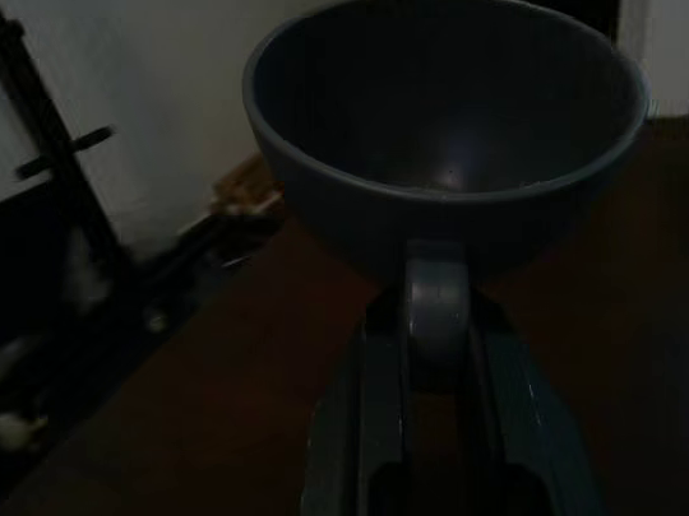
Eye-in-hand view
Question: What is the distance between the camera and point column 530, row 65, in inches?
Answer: 5.8 inches.

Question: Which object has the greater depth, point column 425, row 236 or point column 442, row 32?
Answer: Point column 442, row 32.

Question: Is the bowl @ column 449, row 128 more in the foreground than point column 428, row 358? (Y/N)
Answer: N.

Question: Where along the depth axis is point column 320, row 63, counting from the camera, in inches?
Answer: 5.8 inches.

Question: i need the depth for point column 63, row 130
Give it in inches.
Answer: 44.4 inches.

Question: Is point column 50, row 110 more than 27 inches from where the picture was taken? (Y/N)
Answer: Y.

